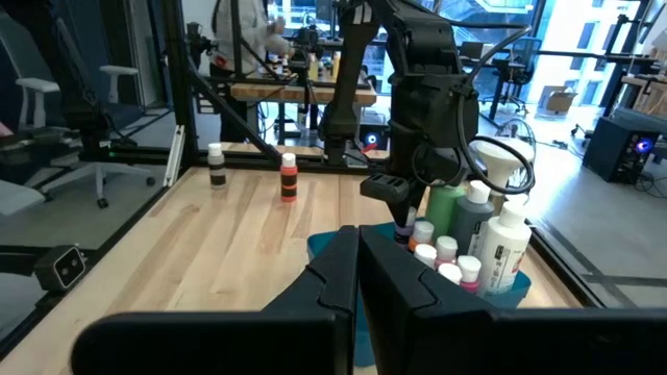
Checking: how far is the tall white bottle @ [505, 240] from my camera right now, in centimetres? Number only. 39.3
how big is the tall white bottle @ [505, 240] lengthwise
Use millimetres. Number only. 115
